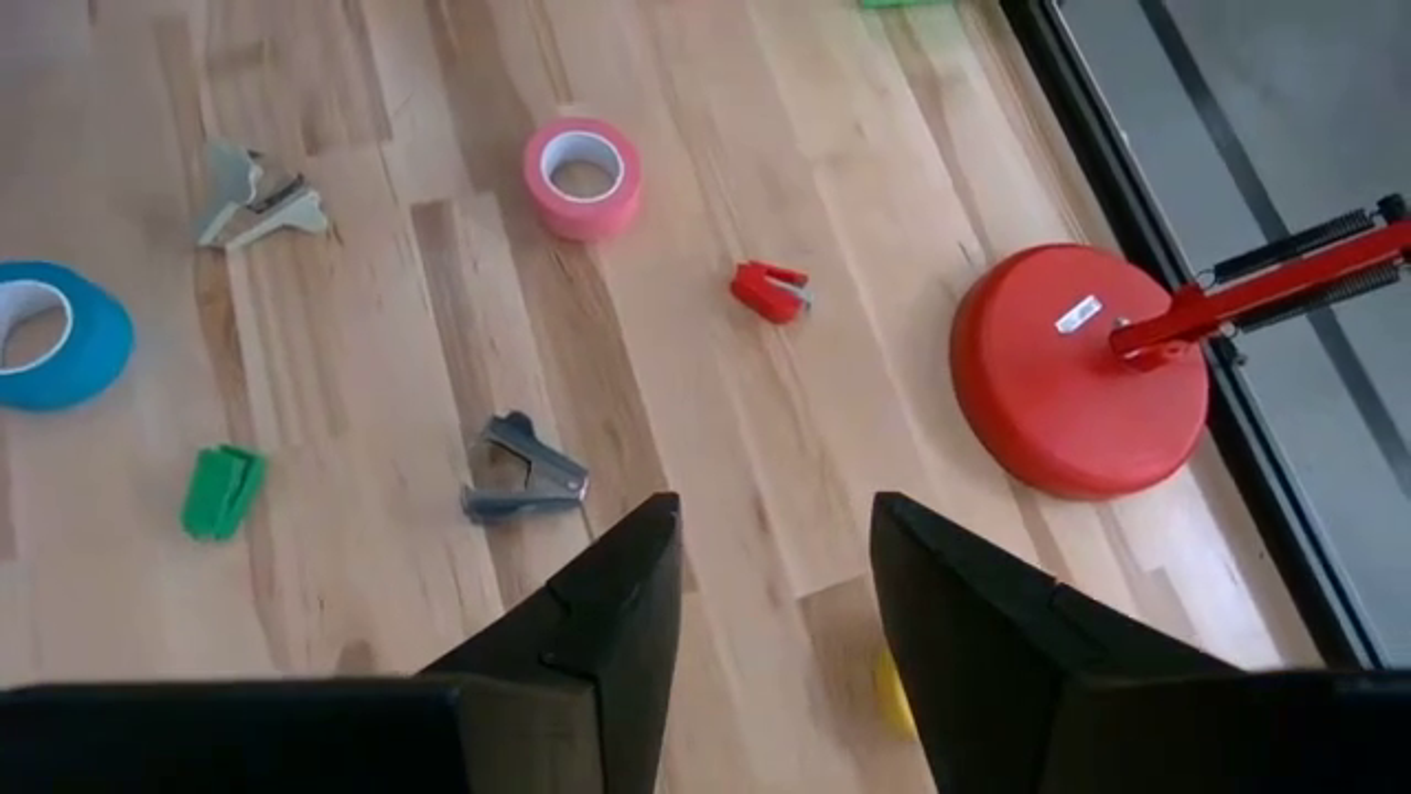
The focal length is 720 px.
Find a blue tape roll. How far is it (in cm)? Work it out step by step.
Pixel: (60, 378)
Edges: (66, 270), (66, 406)
Size in the image = 406 - 270 = 136 px
Physical size ≈ 6.0 cm
Distance = focal length × physical size / size in the image = 720 × 6.0 / 136 = 31.8 cm
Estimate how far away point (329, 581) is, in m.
0.316
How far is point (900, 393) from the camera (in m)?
0.394
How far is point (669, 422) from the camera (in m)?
0.365
